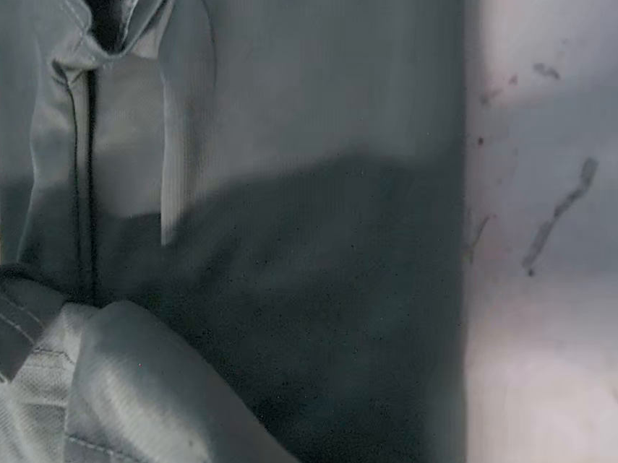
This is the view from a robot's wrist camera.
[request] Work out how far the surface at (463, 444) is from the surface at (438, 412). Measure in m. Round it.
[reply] 0.01 m
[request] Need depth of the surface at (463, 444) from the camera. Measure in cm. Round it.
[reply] 14 cm
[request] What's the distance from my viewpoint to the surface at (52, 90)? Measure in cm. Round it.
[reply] 19 cm
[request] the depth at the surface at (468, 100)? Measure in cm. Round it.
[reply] 14 cm
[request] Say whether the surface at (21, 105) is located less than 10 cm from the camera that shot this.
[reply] No
